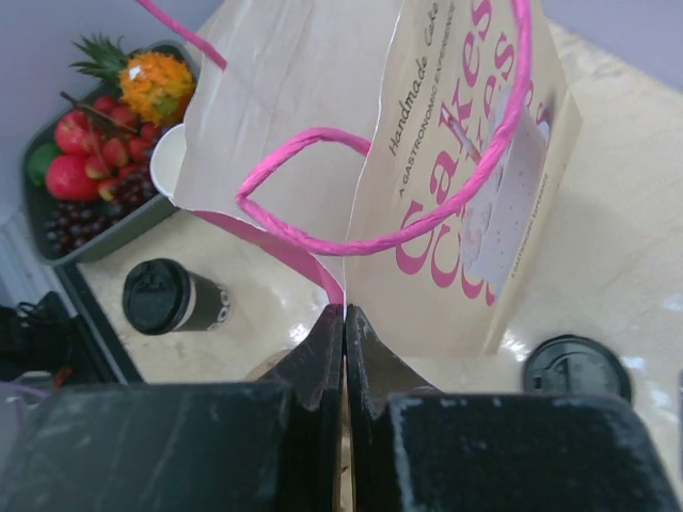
**Question:** What is the depth separation between pixel 291,358 and pixel 562,264, the farther of the two?
**Answer:** 0.348 m

**Question:** Pixel 41,222 is how far from the camera?
**Answer:** 0.642 m

**Question:** Is the separation between pixel 52,308 and the camera under 1 m?
**Answer:** yep

**Question:** What's the camera depth reading for pixel 126,191?
**Answer:** 0.623 m

**Question:** Can you tell me which is farther away, pixel 104,211 or pixel 585,165?
**Answer:** pixel 104,211

**Question:** Now find how far pixel 291,358 is from pixel 41,222.
**Answer:** 0.725 m

**Question:** distance from pixel 562,264 to pixel 52,308?
**Answer:** 0.729 m

**Question:** how far is pixel 585,165 from pixel 104,211 in real life
**Answer:** 0.654 m

